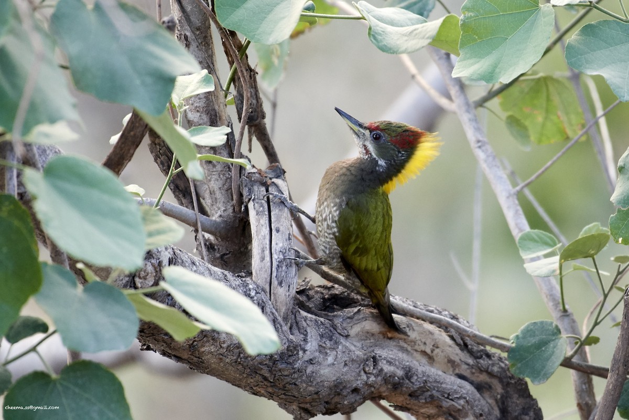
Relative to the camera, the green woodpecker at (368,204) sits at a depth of 68.6 cm.
